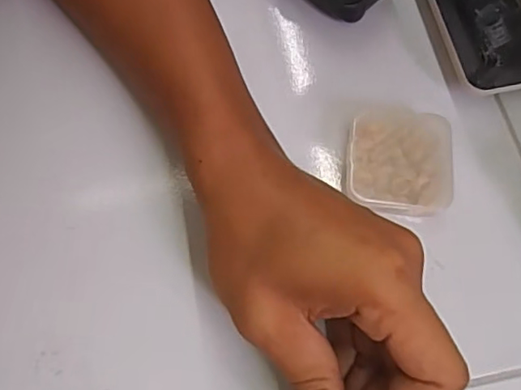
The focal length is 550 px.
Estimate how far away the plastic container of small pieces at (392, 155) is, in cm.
30.5
